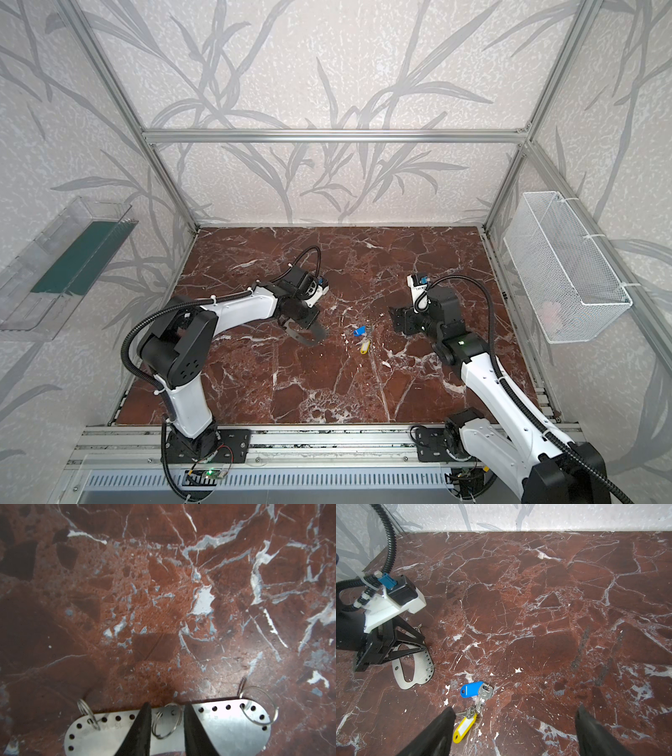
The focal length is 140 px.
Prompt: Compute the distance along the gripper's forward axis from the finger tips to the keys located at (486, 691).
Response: 12.0 cm.

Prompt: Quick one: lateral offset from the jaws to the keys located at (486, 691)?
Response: Left by 4.4 cm.

